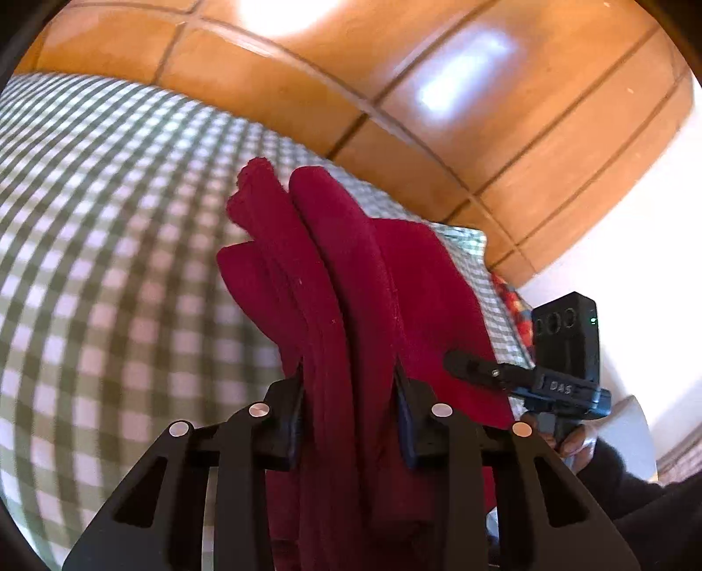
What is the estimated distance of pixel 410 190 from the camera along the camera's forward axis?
0.603 meters

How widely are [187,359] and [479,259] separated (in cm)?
86.2

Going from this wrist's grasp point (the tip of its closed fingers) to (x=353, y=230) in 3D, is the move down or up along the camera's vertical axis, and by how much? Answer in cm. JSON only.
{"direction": "up", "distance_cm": 6.1}

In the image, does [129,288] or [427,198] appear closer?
[129,288]

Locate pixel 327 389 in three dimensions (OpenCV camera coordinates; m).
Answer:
(-0.009, 0.032, 0.088)

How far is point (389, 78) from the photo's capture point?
14.62 inches

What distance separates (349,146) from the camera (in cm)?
47.9

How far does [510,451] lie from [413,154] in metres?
0.593

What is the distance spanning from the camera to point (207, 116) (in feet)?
0.862

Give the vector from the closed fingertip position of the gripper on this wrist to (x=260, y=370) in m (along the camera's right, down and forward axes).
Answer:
(-0.054, 0.009, 0.017)

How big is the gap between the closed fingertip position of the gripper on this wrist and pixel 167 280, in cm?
12.0

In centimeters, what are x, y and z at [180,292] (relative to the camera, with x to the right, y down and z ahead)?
(-10.3, -0.2, 13.7)

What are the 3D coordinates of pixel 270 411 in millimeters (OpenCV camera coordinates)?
(-26, 36, 75)

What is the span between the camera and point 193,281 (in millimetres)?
148

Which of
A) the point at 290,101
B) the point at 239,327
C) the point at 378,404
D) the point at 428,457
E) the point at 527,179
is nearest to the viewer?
the point at 428,457

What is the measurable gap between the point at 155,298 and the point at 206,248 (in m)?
0.058

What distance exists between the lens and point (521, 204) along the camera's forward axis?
715 mm

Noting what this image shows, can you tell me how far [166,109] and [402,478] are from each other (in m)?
0.414

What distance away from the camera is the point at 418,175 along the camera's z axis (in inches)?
22.57

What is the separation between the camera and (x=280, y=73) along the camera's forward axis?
326 millimetres

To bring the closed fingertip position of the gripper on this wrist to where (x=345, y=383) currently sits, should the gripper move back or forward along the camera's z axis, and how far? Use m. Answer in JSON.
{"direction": "back", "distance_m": 0.041}

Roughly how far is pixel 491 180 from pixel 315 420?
756mm

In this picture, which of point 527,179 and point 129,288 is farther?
point 527,179

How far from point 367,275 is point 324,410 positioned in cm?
5.2

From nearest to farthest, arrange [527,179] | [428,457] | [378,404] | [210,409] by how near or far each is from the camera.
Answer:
[428,457], [378,404], [210,409], [527,179]

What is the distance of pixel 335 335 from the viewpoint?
0.095m

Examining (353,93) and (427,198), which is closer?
(353,93)
